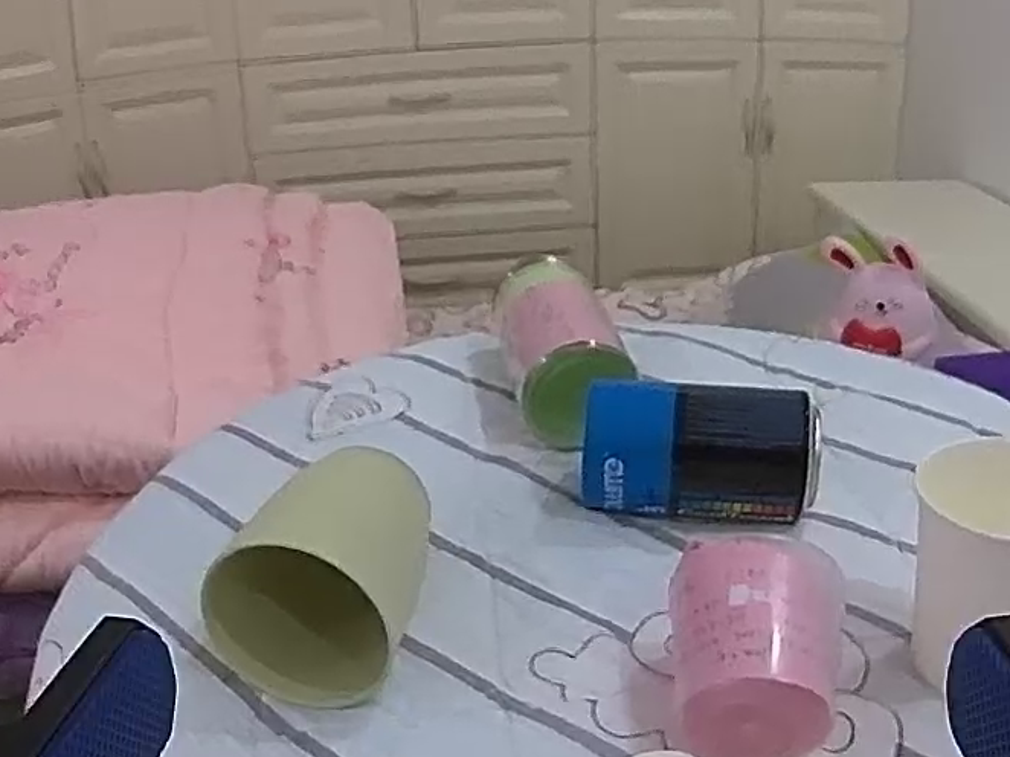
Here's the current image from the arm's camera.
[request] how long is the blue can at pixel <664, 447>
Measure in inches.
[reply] about 4.2 in
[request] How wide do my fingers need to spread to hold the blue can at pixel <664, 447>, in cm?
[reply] about 6.2 cm
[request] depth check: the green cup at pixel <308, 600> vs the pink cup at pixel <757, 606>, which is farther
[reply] the green cup
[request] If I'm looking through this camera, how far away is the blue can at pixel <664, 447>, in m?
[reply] about 0.427 m
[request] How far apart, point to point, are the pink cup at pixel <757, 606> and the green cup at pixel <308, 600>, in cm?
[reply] about 19.0 cm
